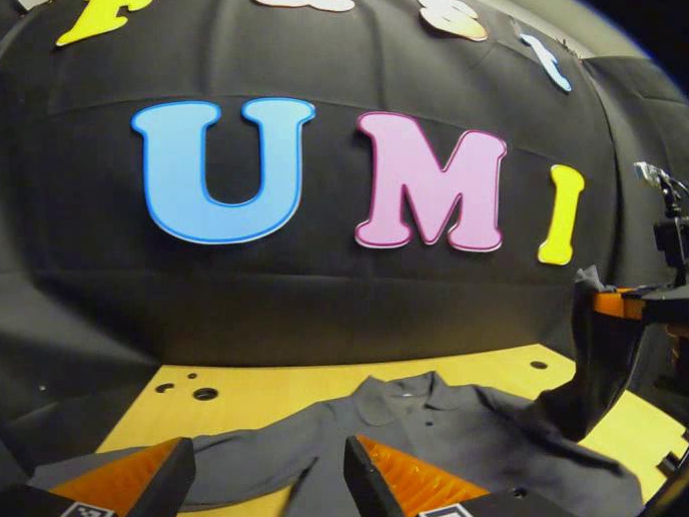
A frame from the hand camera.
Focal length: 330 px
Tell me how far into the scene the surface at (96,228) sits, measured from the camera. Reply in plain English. The surface at (96,228) has a depth from the camera of 48.2 cm.
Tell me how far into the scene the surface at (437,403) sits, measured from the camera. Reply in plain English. The surface at (437,403) has a depth from the camera of 56.0 cm.
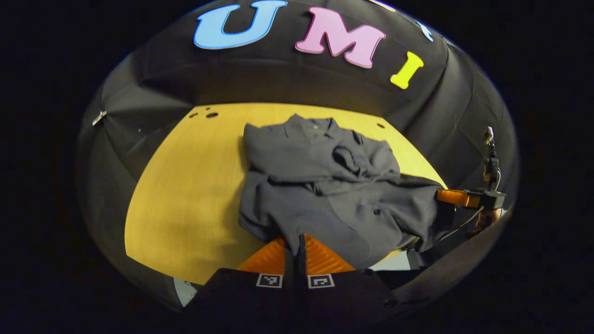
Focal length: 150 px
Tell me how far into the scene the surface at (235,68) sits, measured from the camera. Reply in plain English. The surface at (235,68) has a depth from the camera of 36.2 cm.
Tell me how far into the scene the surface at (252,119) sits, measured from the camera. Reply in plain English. The surface at (252,119) has a depth from the camera of 52.0 cm.
